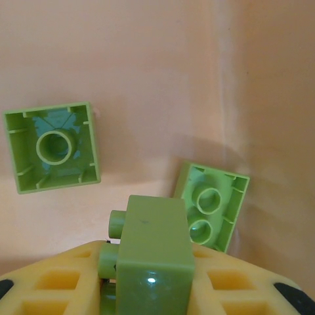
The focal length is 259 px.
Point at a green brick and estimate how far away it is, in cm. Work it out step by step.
Position in the image: (152, 253)
Endpoints: (100, 255), (192, 255)
Span in the image = 192 - 100 = 92 px
Actual span ≈ 2.4 cm
Depth = focal length × actual span / span in the image = 259 × 2.4 / 92 = 6.8 cm
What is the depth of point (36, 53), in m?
0.11
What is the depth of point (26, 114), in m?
0.10
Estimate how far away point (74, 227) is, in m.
0.13
